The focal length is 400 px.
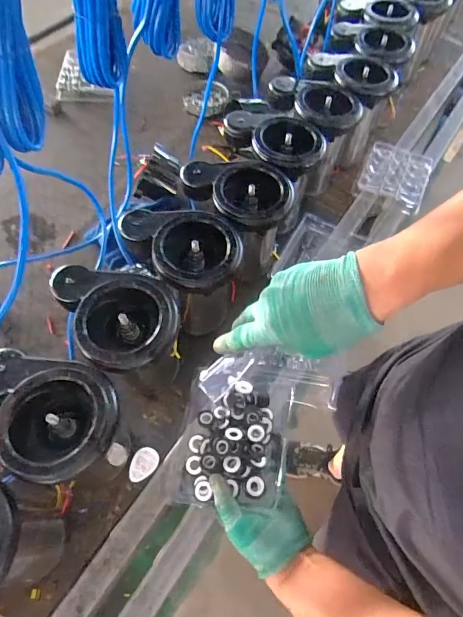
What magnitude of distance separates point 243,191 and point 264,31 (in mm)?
576

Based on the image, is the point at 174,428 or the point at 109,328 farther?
the point at 174,428

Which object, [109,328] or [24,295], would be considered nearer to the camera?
[109,328]

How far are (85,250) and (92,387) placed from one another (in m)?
0.380

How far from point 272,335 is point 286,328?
0.57 inches

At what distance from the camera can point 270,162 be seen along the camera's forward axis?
1.939 ft

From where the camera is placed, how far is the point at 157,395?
608 mm

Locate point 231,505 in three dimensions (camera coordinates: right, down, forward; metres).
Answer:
(0.000, 0.233, 0.473)

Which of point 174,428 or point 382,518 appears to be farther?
point 174,428

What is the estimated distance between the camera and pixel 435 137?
2.908 ft

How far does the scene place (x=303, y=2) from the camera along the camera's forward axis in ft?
3.879

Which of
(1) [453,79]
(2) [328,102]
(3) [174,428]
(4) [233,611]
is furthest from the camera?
(4) [233,611]

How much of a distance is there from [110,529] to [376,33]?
39.11 inches

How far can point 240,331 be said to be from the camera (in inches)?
14.83

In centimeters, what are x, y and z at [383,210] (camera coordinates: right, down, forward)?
(30.2, -19.4, 77.3)

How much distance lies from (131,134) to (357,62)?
1.624 ft

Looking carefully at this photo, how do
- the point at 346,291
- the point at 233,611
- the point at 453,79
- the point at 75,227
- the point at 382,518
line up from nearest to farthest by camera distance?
the point at 346,291
the point at 382,518
the point at 75,227
the point at 453,79
the point at 233,611

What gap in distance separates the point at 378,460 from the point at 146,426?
0.333 meters

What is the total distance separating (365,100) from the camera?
69.5 cm

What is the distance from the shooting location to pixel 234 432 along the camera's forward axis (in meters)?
0.526

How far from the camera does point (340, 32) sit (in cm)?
77.9

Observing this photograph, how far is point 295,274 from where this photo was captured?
1.164 ft

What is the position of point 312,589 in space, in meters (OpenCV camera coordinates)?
(0.086, 0.297, 0.420)
